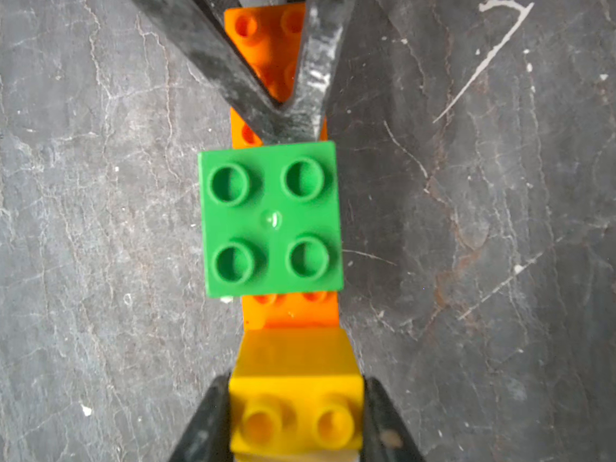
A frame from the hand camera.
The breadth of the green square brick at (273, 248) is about 31 millimetres.
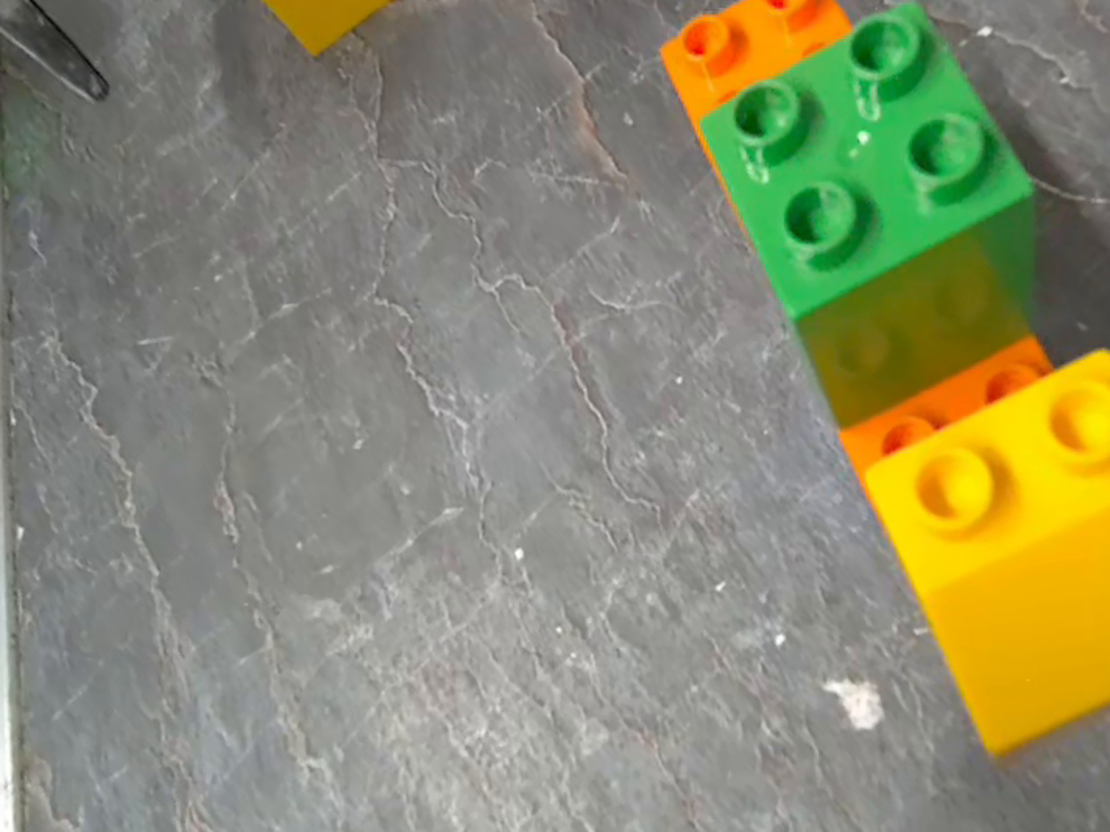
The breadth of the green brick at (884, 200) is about 32 millimetres.
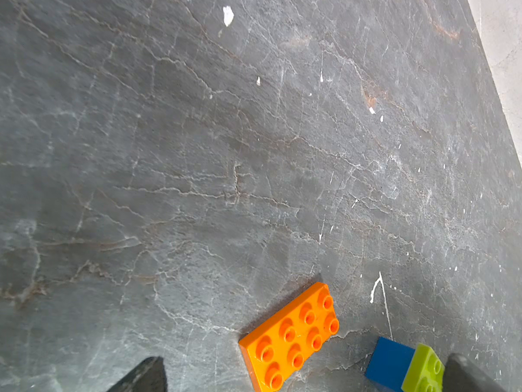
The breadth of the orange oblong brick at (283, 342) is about 31 millimetres.
